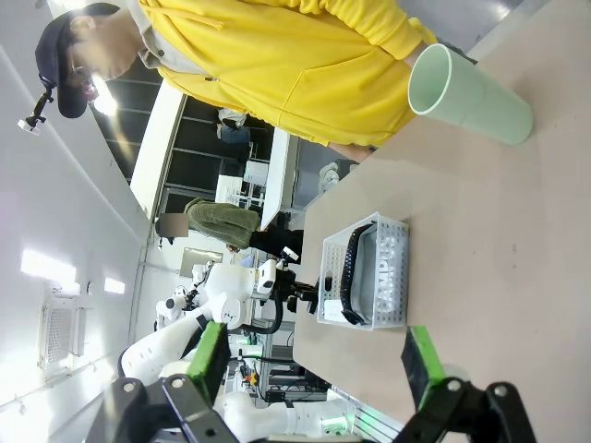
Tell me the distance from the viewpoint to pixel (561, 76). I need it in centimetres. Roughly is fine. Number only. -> 25
